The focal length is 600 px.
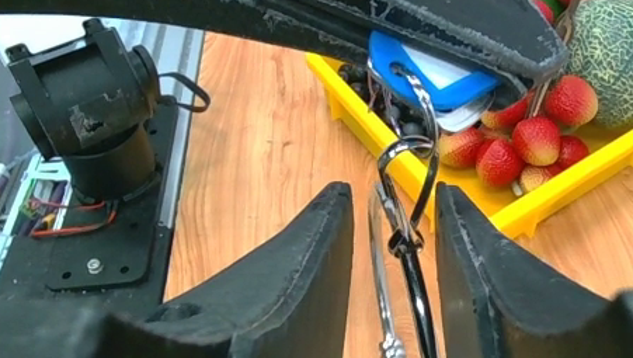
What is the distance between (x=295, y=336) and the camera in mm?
76

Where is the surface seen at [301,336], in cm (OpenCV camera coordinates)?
(-0.2, 2.0, 8.1)

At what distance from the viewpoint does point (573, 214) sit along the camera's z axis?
0.466 m

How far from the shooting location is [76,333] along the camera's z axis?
0.119 feet

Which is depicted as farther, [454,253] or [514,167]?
[514,167]

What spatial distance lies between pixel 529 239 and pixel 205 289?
0.410 meters

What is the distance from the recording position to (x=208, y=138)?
1.823 feet

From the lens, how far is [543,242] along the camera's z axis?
0.452 metres

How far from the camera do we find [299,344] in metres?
0.079

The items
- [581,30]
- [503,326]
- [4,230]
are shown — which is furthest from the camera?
[4,230]

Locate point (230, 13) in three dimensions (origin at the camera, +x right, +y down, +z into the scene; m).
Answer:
(-0.016, -0.031, 0.113)

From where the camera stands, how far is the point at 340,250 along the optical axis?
12.0 cm

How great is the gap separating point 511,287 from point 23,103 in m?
0.394

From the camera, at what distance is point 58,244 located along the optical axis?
48.6 centimetres

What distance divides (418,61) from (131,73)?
1.122 feet

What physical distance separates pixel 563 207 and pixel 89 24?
14.56 inches

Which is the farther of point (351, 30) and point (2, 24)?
point (2, 24)

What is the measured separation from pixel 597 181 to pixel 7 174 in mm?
488

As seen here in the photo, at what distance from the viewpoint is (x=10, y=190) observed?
0.530 meters

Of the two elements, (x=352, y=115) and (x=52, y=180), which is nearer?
(x=352, y=115)

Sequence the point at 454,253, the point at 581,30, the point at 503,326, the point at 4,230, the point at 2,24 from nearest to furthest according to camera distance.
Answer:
the point at 503,326 → the point at 454,253 → the point at 2,24 → the point at 581,30 → the point at 4,230

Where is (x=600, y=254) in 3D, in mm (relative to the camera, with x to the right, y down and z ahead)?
(216, 59, 440)

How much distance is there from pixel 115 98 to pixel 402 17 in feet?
1.126
